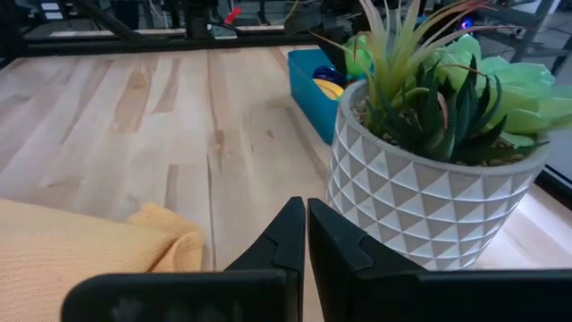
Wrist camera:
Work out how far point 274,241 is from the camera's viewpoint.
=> Its depth is about 7.1 centimeters.
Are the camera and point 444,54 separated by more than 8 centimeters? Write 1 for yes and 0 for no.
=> 1
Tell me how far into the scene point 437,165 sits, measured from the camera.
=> Roughly 15.3 centimeters from the viewpoint.
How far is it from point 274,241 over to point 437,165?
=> Around 11.8 centimeters, point to point.
